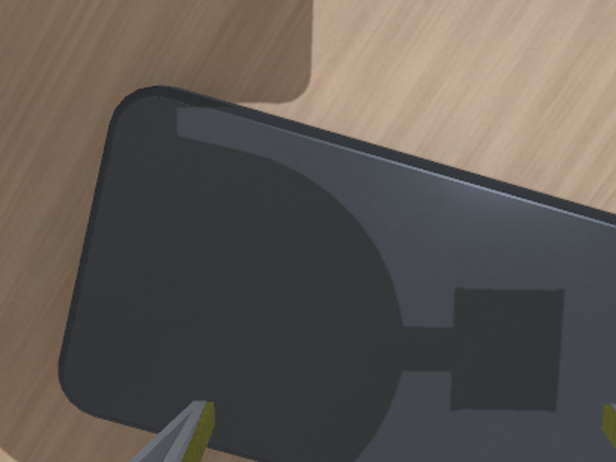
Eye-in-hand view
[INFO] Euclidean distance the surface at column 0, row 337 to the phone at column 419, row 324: 9.3 centimetres
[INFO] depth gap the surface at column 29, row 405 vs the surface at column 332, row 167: 2.6 centimetres
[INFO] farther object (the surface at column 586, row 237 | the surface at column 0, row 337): The surface at column 0, row 337
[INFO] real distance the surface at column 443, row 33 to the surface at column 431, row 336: 6.2 centimetres
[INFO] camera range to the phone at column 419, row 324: 15.5 centimetres
